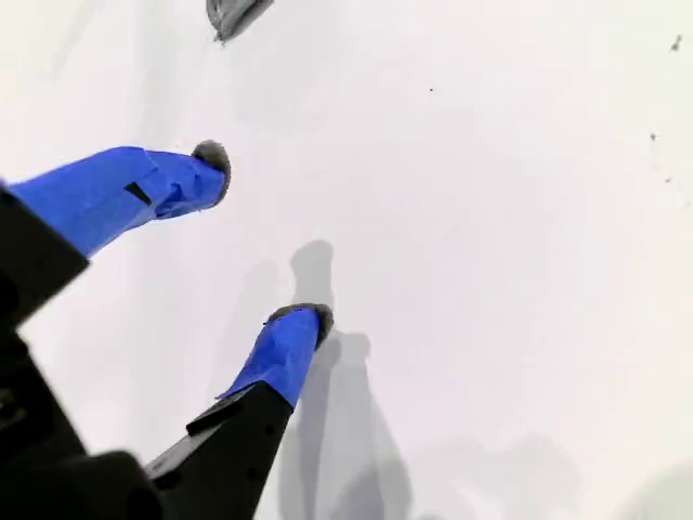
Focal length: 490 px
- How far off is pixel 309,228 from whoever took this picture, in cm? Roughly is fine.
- 16 cm
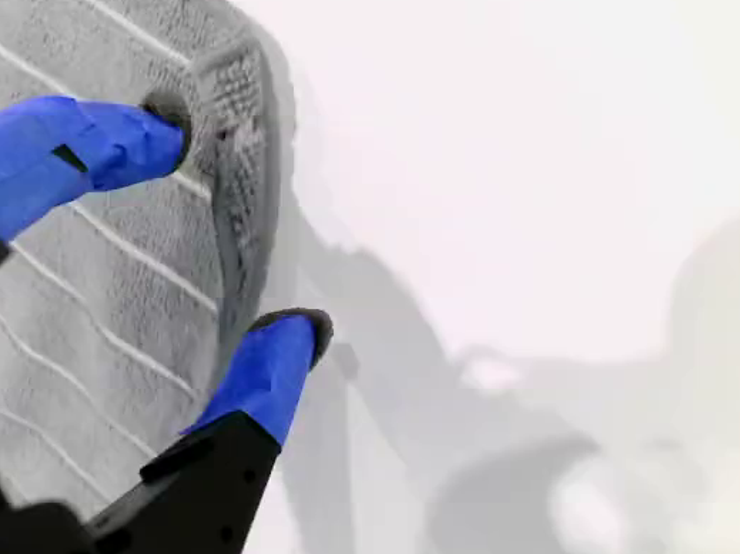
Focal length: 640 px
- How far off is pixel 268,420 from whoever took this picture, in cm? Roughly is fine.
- 11 cm
